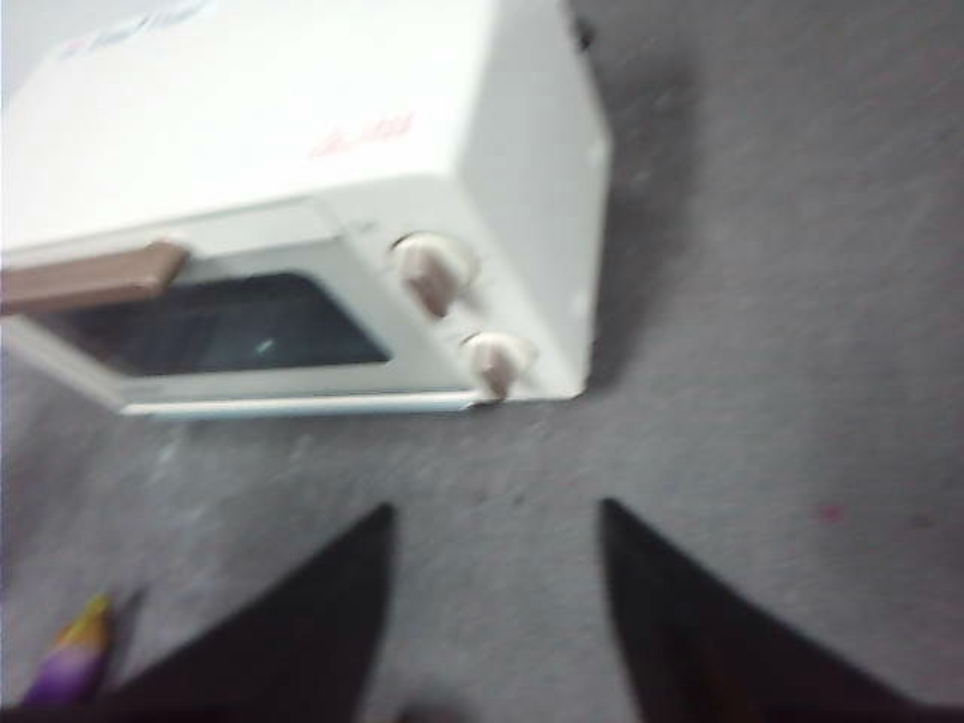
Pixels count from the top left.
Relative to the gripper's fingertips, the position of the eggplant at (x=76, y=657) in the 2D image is lower.
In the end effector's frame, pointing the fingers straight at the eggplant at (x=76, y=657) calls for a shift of 10 inches to the left and 10 inches down.
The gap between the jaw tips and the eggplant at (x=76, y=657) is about 16 inches.
